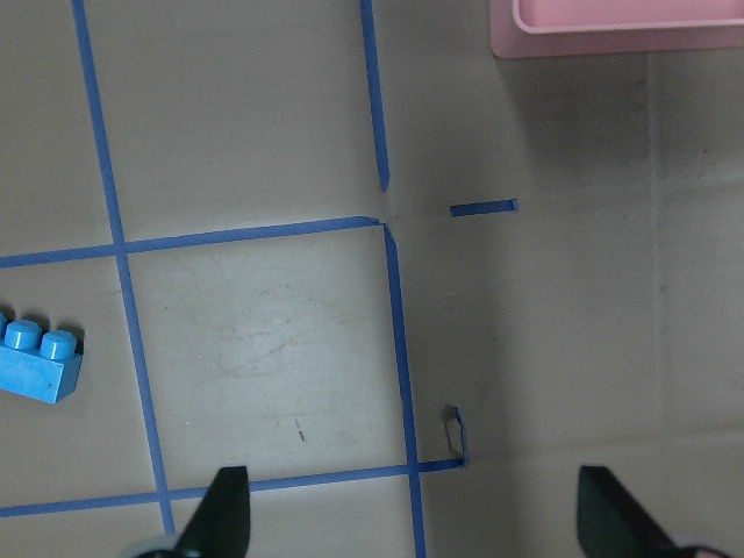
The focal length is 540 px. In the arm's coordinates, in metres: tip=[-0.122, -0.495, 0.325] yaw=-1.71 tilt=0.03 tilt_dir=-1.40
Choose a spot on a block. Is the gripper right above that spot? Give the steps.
Block: at (40, 365)
Where the gripper would land: (381, 306)
Gap right in the image ≈ -0.297 m
Gap up in the image ≈ -0.040 m
Image right, in the arm's axes = (cos(yaw), sin(yaw)) = (cos(-1.71), sin(-1.71)) = (-0.139, -0.990)
Image up, in the arm's axes = (-sin(yaw), cos(yaw)) = (0.990, -0.139)
Move = gap right * image right + gap up * image up = -0.297 * (-0.139, -0.990) + (-0.040) * (0.990, -0.139) = (0.002, 0.300) m
Goal = tip + move = (-0.122, -0.495) + (0.002, 0.300) = (-0.120, -0.195) m
Distance to move = sqrt(0.002^2 + 0.300^2) = 0.300 m
Lined up (within 0.02 m)? 0.300 >= 0.02, so no
